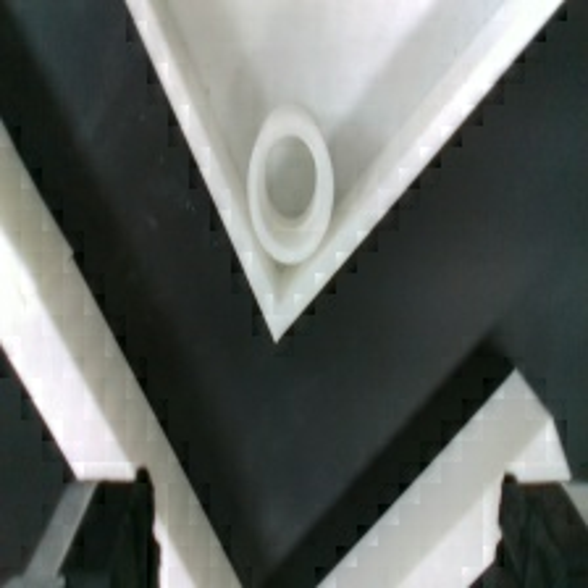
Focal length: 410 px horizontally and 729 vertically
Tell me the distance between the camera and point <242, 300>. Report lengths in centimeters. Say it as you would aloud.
nineteen centimetres
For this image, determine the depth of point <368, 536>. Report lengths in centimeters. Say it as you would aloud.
twenty-one centimetres
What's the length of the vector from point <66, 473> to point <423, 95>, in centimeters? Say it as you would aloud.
nineteen centimetres
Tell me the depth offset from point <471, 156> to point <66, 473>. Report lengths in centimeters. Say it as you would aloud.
three centimetres
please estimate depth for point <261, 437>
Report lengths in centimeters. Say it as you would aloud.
twenty centimetres
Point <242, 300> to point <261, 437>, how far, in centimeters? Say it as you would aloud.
four centimetres
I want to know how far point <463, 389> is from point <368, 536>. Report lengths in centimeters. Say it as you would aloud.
six centimetres
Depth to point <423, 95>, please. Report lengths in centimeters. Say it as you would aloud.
sixteen centimetres
